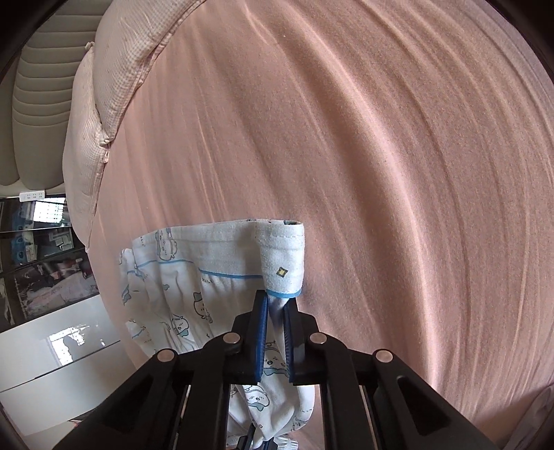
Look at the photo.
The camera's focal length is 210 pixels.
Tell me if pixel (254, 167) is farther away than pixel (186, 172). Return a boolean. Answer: False
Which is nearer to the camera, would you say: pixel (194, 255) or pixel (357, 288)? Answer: Pixel (357, 288).
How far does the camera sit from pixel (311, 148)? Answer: 9.0cm.
